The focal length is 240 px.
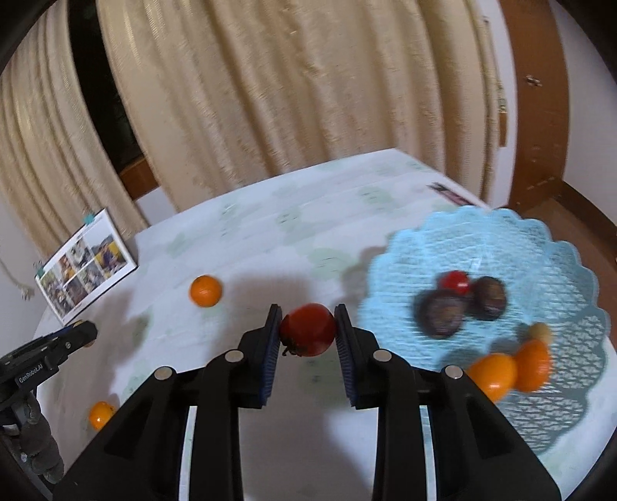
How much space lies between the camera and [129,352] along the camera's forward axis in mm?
229

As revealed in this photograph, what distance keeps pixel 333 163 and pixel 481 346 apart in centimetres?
41.7

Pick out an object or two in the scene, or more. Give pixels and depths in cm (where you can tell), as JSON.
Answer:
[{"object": "small red fruit", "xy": [455, 279], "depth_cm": 16.7}, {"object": "red tomato", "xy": [307, 328], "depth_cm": 10.7}, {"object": "light-blue lattice basket", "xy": [540, 247]}, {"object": "small pale fruit", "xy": [540, 332]}]

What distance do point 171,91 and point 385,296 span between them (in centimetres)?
69.7

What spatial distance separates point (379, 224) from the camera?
29.0 cm

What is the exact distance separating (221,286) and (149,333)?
0.125 metres

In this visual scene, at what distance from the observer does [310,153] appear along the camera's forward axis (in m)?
0.679

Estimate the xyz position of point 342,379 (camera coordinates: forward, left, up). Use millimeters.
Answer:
(162, -28, -98)

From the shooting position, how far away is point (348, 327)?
98mm

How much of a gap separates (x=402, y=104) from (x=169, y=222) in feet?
2.322

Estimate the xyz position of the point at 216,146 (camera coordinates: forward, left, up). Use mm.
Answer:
(525, 225, 266)

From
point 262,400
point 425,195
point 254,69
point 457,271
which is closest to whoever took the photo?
point 262,400

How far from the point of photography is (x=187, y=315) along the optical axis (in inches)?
10.13

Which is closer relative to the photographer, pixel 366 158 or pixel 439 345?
pixel 439 345

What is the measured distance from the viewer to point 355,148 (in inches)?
28.20

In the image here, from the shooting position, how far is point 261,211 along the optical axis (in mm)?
396

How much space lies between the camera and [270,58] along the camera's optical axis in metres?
0.490

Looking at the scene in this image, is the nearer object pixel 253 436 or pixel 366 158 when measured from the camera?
pixel 253 436
